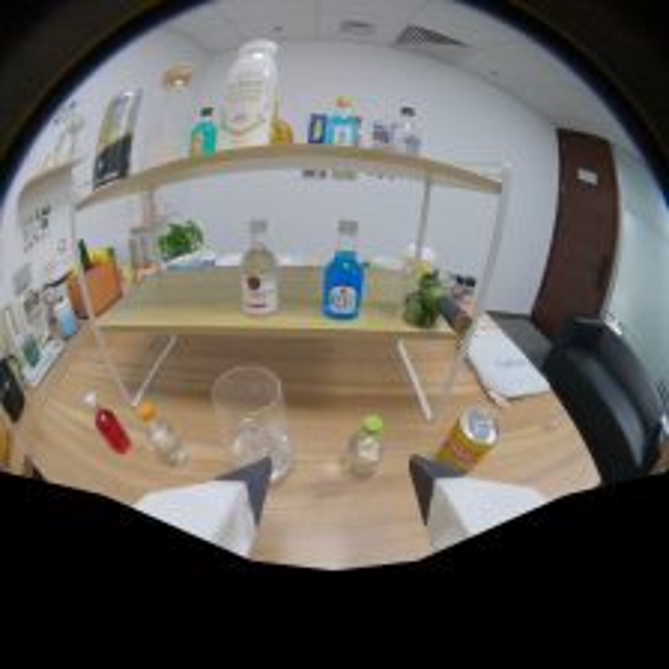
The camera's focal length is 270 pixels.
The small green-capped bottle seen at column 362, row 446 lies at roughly 23.8 centimeters from the camera.
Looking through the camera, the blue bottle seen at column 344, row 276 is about 24.4 centimeters away.
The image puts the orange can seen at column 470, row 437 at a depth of 22.4 centimeters.
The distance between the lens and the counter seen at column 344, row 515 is 23.7 centimeters.
